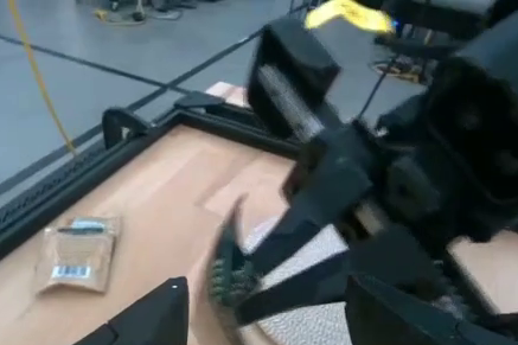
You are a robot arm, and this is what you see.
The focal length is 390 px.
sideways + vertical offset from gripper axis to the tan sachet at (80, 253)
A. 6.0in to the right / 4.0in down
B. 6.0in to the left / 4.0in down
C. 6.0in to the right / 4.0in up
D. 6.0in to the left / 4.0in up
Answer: B
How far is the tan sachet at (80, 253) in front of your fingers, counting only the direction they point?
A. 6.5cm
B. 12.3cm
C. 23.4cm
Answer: C
